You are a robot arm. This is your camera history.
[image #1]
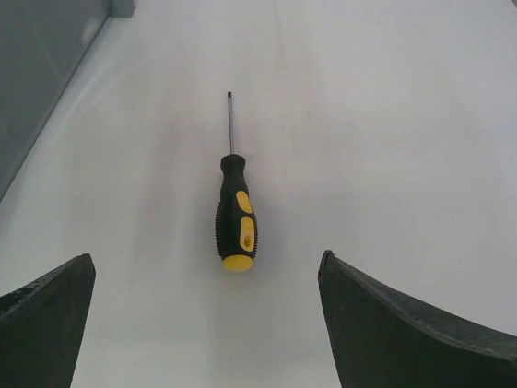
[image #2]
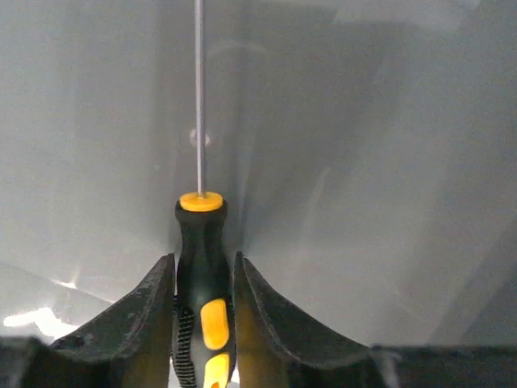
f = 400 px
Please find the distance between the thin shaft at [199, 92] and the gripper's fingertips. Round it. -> Around 6 cm to the thin shaft at [199, 92].
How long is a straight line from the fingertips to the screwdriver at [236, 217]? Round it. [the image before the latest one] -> My estimate: 10 cm.
